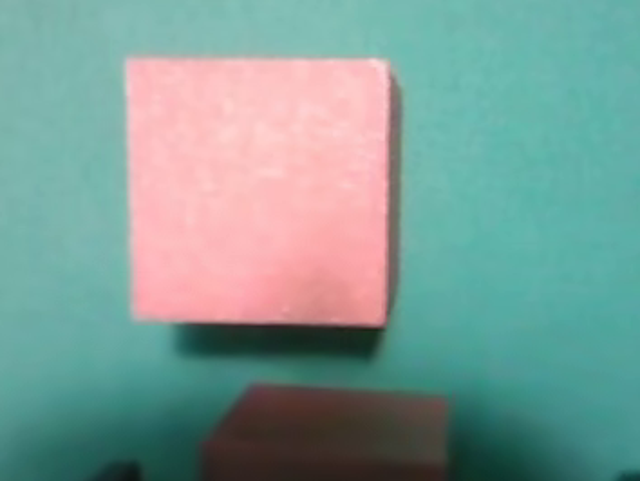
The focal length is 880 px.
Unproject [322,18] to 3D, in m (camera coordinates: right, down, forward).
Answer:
(0.000, -0.032, 0.129)

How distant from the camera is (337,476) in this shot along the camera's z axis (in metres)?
0.10

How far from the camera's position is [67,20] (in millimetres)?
135

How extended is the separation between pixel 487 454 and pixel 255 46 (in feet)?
0.23

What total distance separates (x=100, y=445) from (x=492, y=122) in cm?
7.8

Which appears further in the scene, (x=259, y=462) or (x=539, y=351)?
(x=539, y=351)

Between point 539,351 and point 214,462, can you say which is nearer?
point 214,462

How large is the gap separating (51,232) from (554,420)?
81 mm

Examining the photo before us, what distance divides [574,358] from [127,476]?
64 mm

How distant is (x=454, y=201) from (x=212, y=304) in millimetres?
41

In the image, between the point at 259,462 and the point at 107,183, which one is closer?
the point at 259,462

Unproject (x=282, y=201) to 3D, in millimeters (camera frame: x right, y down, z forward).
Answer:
(-4, -5, 106)

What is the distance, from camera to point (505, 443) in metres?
0.13

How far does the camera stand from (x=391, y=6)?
12.7cm

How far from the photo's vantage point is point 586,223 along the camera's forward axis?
12.6cm

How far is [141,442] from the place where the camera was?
0.458 feet

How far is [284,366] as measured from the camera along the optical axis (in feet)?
0.44

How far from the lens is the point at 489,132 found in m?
0.13

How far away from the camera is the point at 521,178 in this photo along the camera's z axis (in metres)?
0.13

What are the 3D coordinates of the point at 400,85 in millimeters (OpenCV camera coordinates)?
(12, -22, 128)

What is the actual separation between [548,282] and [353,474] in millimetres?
43
